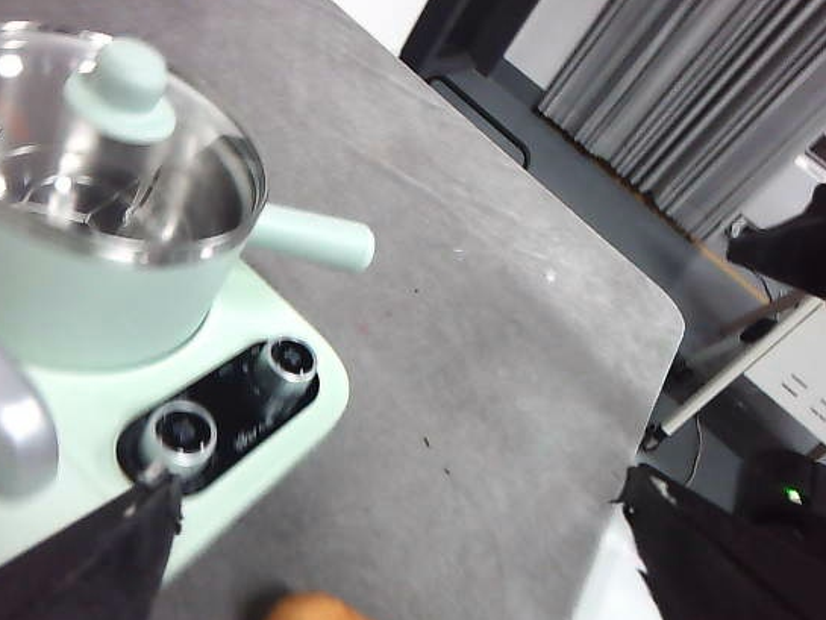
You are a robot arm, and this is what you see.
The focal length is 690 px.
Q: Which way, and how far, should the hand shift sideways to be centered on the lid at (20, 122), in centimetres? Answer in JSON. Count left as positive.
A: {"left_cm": 17.9}
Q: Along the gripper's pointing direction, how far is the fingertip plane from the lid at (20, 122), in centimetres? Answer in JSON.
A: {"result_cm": 22.9}
